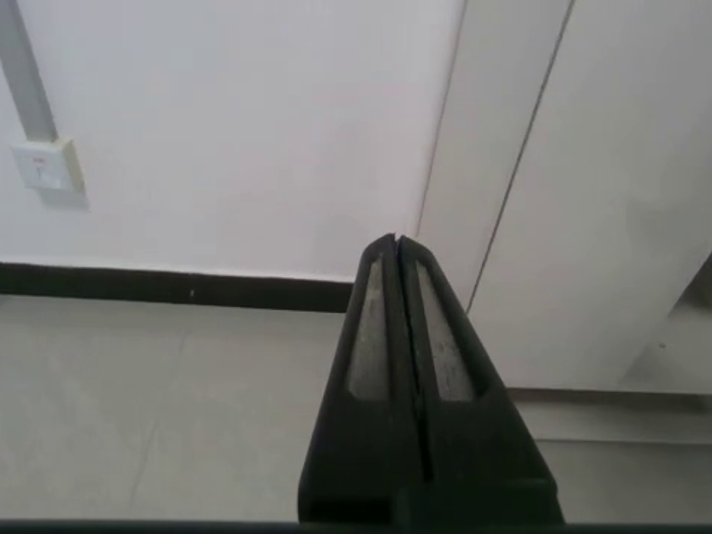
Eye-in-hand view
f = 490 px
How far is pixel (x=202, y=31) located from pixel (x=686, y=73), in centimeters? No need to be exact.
56 cm.

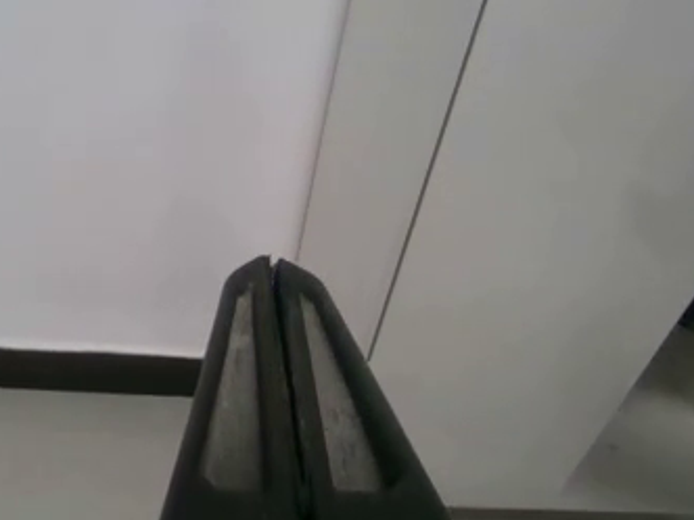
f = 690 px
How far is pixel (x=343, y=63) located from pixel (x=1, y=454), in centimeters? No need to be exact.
62 cm.

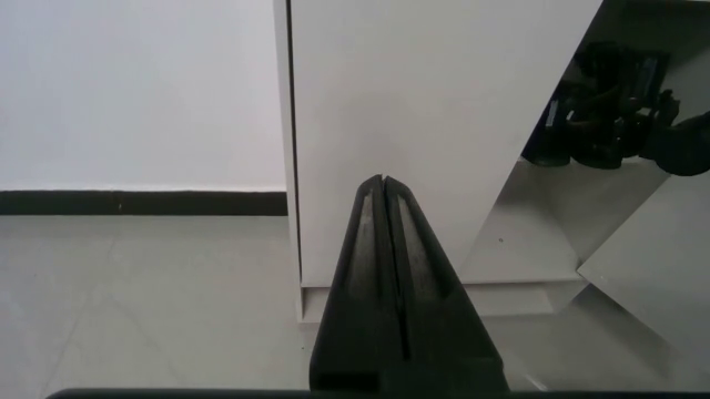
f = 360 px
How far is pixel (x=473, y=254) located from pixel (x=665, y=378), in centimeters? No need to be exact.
47 cm.

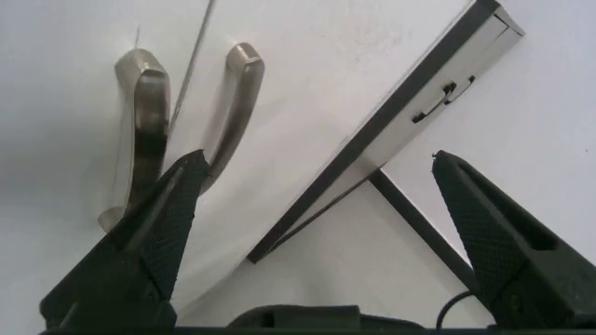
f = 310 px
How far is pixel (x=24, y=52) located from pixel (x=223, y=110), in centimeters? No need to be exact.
10 cm.

